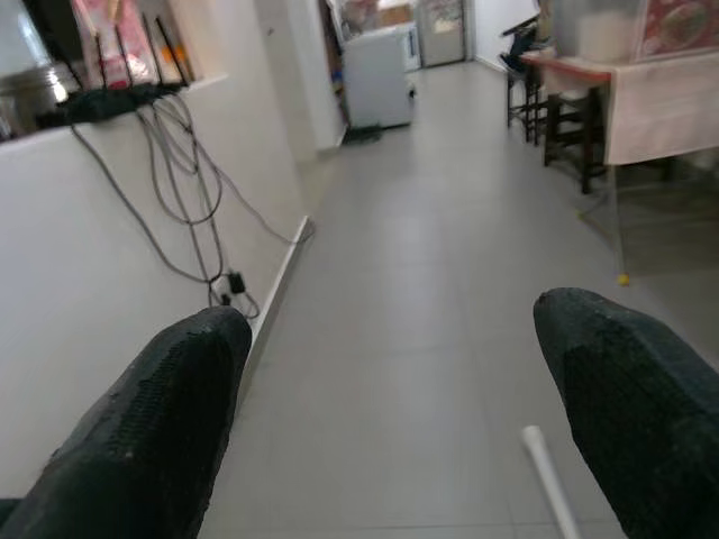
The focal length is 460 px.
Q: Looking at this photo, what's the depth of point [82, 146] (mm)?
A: It's roughly 800 millimetres from the lens.
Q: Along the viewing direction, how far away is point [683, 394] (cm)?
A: It's about 6.2 centimetres away.
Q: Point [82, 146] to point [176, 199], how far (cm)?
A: Best guess: 27.7 centimetres.
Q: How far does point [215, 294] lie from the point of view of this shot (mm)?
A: About 1194 millimetres from the camera.
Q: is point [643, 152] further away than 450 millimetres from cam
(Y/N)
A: Y
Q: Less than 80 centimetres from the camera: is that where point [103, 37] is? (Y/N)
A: N
